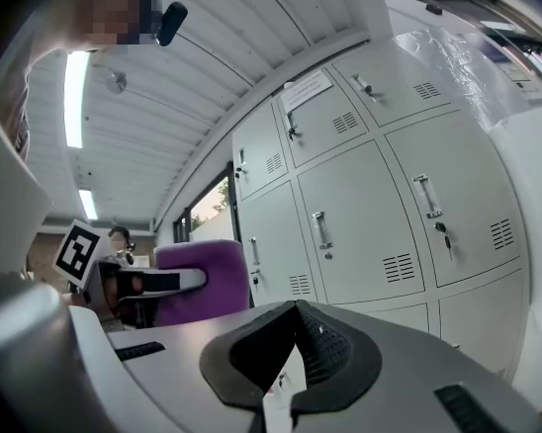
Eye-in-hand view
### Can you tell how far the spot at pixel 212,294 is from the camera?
16.6 cm

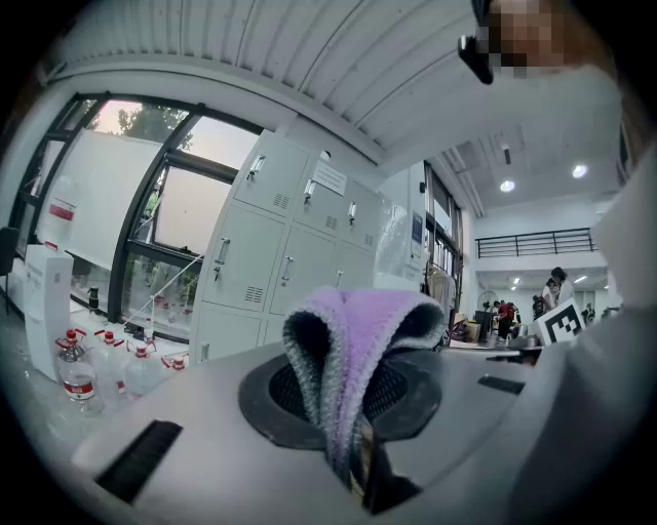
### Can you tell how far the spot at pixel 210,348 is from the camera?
49.7 cm

